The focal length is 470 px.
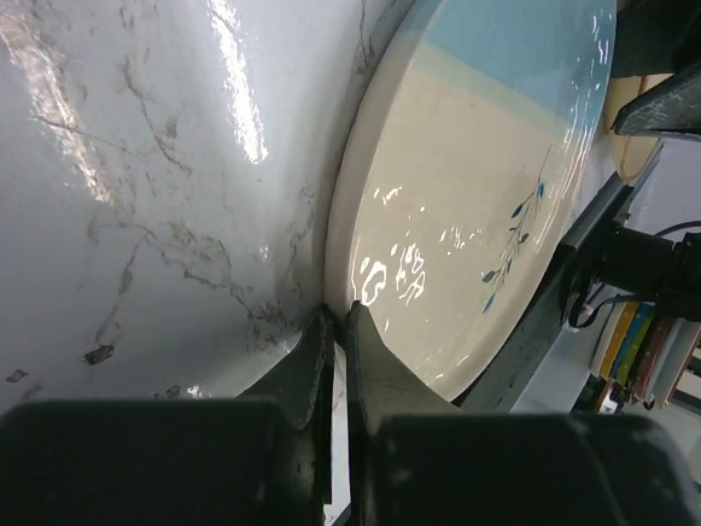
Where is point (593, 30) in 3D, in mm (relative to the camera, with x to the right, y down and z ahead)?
(118, -113, 227)

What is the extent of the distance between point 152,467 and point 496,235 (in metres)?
0.223

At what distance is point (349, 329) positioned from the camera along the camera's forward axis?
0.120 meters

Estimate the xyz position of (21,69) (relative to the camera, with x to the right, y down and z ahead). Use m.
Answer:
(-0.050, -0.029, 0.070)

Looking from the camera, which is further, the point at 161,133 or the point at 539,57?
the point at 539,57

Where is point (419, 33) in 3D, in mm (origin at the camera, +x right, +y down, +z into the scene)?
(18, -61, 125)

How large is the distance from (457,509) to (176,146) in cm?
8.6

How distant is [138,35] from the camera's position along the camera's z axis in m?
0.081

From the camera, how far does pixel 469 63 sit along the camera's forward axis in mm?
160

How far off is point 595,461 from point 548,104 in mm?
227

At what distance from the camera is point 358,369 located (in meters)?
0.093

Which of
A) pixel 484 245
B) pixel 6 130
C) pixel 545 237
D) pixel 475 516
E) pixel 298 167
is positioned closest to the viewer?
pixel 475 516

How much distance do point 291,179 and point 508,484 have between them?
10.2cm

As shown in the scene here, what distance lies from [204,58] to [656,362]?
94.4 cm

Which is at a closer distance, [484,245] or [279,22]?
[279,22]

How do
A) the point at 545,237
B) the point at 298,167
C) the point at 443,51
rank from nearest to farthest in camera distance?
the point at 298,167 < the point at 443,51 < the point at 545,237

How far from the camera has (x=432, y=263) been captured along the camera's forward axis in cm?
19.3

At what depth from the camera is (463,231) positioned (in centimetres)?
20.5

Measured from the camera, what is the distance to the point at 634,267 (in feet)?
1.526

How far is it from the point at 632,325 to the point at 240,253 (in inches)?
35.49

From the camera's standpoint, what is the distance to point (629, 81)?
0.307m

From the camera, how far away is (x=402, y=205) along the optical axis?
0.524 ft

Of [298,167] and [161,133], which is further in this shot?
[298,167]
